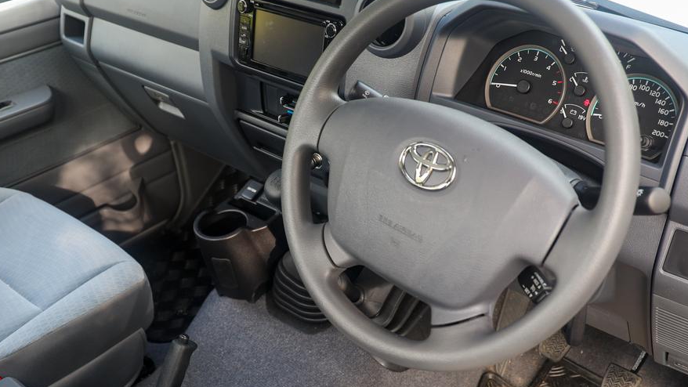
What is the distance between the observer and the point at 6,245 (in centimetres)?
168

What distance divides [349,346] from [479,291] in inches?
42.2

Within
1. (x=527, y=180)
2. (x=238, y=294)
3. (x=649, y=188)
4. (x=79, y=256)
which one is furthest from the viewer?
(x=238, y=294)

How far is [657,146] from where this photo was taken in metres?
1.25

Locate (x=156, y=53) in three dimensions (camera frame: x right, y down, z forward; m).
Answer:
(-0.54, -0.40, 2.12)

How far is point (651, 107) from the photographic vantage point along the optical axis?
1.25 m

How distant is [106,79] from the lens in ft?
7.74

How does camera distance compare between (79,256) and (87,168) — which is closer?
(79,256)

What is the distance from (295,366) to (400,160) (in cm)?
111

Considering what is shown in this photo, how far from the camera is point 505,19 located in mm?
1340

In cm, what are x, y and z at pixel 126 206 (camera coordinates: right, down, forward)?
(-74, 4, 253)

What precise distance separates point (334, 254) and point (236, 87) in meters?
0.92

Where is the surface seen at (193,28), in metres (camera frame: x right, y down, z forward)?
(-0.40, -0.43, 1.95)

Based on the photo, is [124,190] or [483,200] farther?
[124,190]

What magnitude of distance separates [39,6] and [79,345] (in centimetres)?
123

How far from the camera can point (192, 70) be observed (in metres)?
2.03

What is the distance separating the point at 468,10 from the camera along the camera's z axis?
136cm

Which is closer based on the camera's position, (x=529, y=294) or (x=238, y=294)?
(x=529, y=294)

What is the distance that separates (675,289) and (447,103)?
0.56m

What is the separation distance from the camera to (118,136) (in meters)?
2.51

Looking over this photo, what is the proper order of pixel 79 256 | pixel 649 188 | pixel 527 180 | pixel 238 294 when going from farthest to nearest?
pixel 238 294 → pixel 79 256 → pixel 649 188 → pixel 527 180

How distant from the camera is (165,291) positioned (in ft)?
7.76

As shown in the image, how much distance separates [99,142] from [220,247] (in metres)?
0.69
